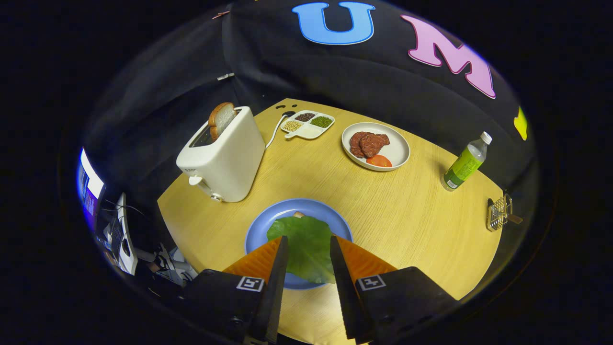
<question>Does this frame include the white toaster? (Y/N)</question>
<answer>Y.</answer>
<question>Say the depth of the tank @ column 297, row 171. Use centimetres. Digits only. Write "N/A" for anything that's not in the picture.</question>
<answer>N/A</answer>
<question>Which one is deeper in the image, pixel column 259, row 66 or the round wooden table @ column 407, row 216? Write "N/A" for anything that's not in the picture.</question>
<answer>pixel column 259, row 66</answer>
<question>Any tomato slice in view? (Y/N)</question>
<answer>Y.</answer>
